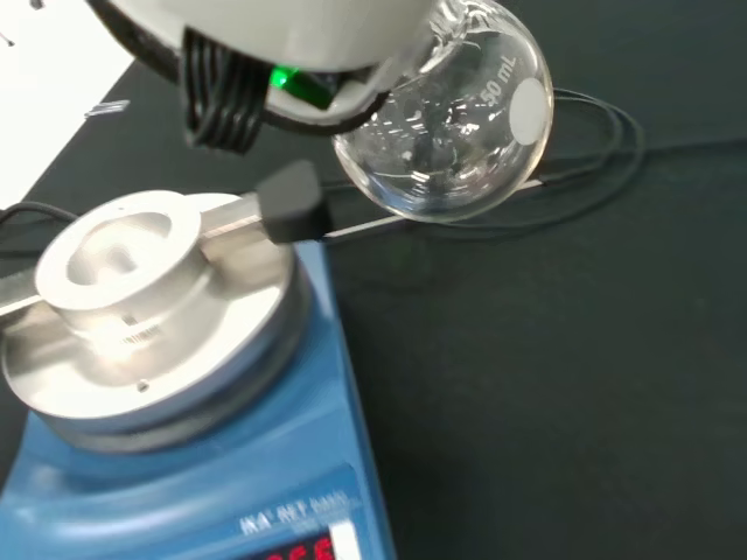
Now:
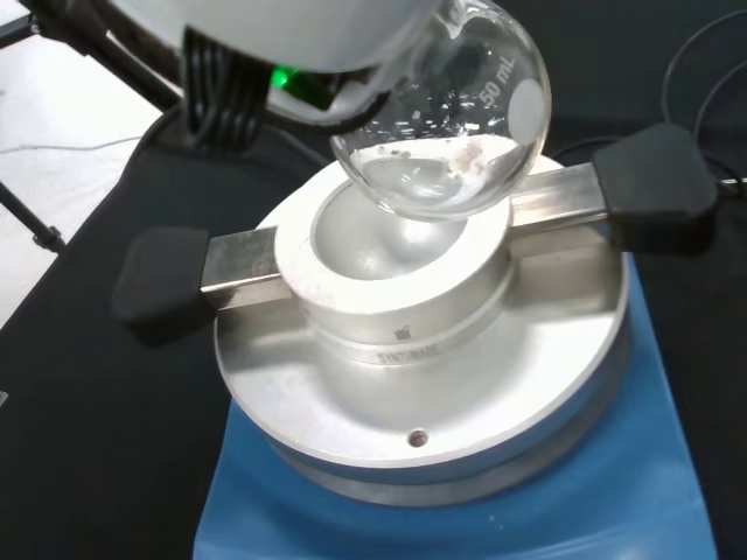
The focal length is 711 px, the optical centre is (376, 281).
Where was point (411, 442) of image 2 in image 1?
[139, 390]
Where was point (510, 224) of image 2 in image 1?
[201, 233]
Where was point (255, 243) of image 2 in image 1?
[23, 279]
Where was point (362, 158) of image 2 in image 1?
moved
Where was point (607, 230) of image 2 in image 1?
[266, 231]
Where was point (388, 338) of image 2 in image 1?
[121, 326]
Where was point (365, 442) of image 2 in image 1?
[107, 400]
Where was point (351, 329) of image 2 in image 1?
[93, 324]
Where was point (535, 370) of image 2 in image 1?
[226, 331]
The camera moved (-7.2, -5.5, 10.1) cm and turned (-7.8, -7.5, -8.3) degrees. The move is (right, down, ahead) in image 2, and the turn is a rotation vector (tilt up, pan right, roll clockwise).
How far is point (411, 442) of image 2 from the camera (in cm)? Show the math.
Match in image 1: (139, 390)
Lens distortion: small
Corrected for the turn = (139, 390) rotated by (7.8, 7.5, 8.3) degrees = (234, 263)
Shift in y = 263 − 442 = -179 px
Pixels from centre = 263 − 281 = -18 px
Depth = (focal length × move down − pixels from centre × move ahead) ÷ shift = (711 × (-5.5) − (-18) × 10.1) ÷ (-179) = (-3910.5 − (-181.8)) ÷ (-179) = -3728.7 ÷ (-179) = 20.8 cm
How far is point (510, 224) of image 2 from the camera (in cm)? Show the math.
Match in image 1: (201, 233)
Lens distortion: small
Corrected for the turn = (201, 233) rotated by (7.8, 7.5, 8.3) degrees = (310, 118)
Shift in x = 310 − 510 = -200 px
Pixels from centre = 310 − 376 = -66 px
Depth = (focal length × move right − pixels from centre × move ahead) ÷ shift = (711 × (-7.2) − (-66) × 10.1) ÷ (-200) = (-5119.2 − (-666.6)) ÷ (-200) = -4452.6 ÷ (-200) = 22.3 cm
